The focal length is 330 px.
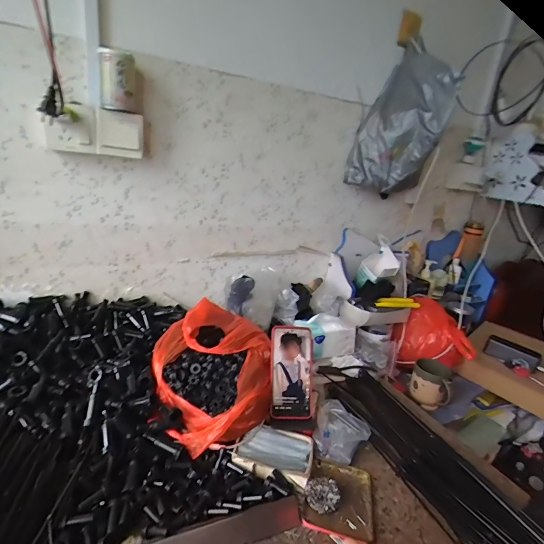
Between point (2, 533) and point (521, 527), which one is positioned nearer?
point (2, 533)

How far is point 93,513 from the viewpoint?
0.429 metres

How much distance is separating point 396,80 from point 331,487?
99.6cm

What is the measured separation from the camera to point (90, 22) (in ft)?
2.008

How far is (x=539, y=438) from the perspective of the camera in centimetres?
108.7

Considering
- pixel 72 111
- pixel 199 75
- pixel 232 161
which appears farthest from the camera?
pixel 232 161

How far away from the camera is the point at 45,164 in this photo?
667mm

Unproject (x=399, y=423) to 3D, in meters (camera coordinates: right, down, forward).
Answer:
(0.264, 0.316, 0.691)

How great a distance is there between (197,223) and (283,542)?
66.5 cm

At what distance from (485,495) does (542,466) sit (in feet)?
2.657

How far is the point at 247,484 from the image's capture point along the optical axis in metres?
0.500

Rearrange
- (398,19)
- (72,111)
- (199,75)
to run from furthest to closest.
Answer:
1. (398,19)
2. (199,75)
3. (72,111)

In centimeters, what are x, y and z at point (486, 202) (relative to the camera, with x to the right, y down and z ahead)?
(81.5, -26.2, 126.0)

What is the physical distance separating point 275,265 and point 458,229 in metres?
0.787

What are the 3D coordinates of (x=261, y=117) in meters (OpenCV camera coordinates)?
(-0.028, -0.395, 0.846)

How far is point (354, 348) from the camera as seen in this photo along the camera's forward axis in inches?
35.16

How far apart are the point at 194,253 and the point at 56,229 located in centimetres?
30.9

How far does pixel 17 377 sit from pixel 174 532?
1.215ft

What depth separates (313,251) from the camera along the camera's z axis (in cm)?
104.9

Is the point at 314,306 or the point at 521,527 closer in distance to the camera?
the point at 521,527

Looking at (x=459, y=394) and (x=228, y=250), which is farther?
(x=459, y=394)

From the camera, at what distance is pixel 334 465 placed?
0.582 metres

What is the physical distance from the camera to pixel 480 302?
1.304m
